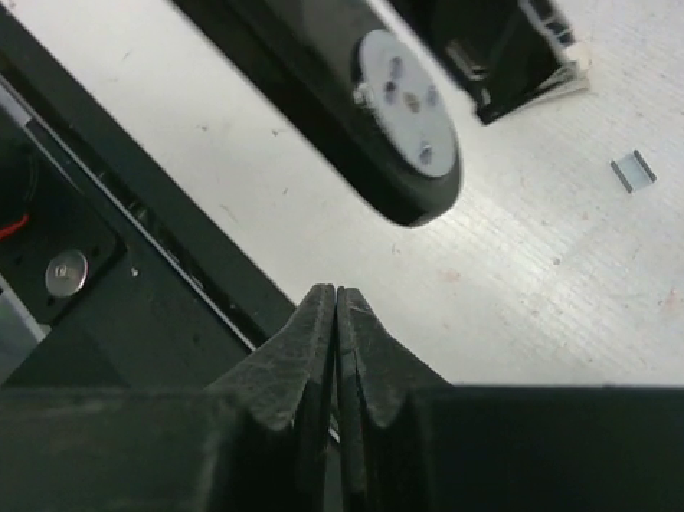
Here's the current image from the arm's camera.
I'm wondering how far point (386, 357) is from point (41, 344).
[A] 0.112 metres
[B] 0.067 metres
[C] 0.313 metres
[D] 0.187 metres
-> [C]
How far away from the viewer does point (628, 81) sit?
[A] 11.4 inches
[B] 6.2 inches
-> [A]
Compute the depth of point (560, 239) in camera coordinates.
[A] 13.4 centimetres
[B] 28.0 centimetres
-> [B]
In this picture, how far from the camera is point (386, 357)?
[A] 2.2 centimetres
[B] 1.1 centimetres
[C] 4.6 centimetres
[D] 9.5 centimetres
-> [D]
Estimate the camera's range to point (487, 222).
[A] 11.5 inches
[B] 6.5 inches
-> [A]
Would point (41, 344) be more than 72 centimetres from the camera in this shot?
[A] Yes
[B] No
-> [B]
